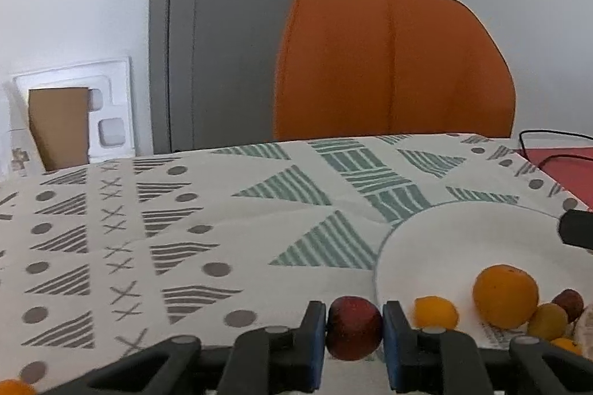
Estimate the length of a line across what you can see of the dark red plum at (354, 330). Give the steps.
True span ≈ 2.1 cm
Edge pixels: (351, 361), (358, 297)
Apparent span = √((358 − 351)² + (361 − 297)²) = 64 px
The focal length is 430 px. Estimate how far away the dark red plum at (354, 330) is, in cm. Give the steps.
Depth = focal length × true span / apparent span = 430 × 2.1 / 64 = 14.1 cm
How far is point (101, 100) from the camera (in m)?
1.305
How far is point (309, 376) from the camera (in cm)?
9.5
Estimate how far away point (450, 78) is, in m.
0.762
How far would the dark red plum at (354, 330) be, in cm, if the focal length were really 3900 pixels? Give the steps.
Depth = focal length × true span / apparent span = 3900 × 2.1 / 64 = 128.0 cm
